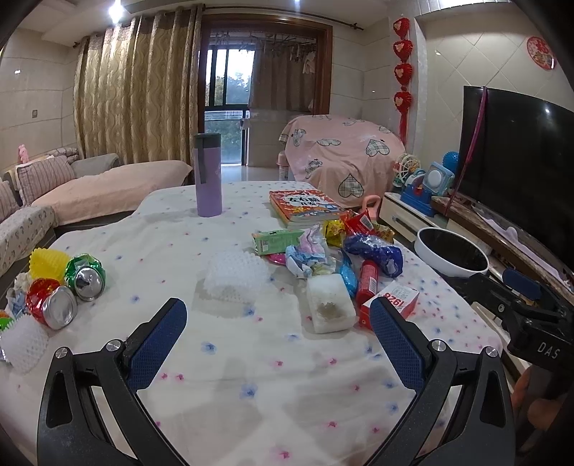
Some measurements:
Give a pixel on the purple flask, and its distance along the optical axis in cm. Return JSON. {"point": [208, 175], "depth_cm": 45.8}
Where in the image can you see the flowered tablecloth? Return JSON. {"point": [229, 380]}
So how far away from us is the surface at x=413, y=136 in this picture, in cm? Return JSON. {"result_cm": 139.5}
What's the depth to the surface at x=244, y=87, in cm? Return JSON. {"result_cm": 310.6}
